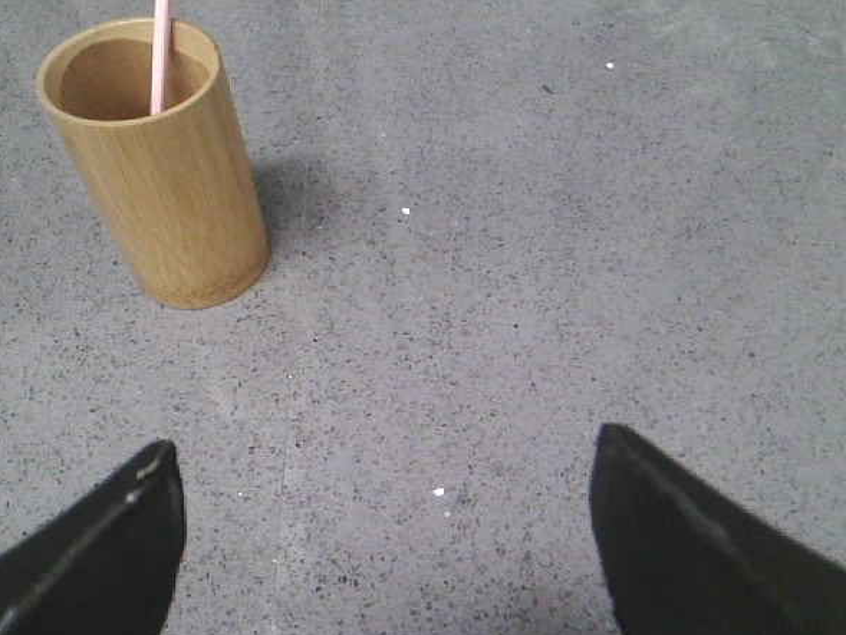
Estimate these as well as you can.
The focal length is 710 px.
1. Tell me the along-axis distance from the gripper's tips to the yellow-brown bamboo holder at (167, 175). Roughly is fine.
8 inches
2. what sideways move puts the gripper in line with the yellow-brown bamboo holder? Roughly is fine.
Left by 4 inches
3. From fingertips to the pale pink chopstick, what's the distance? Roughly is fine.
11 inches
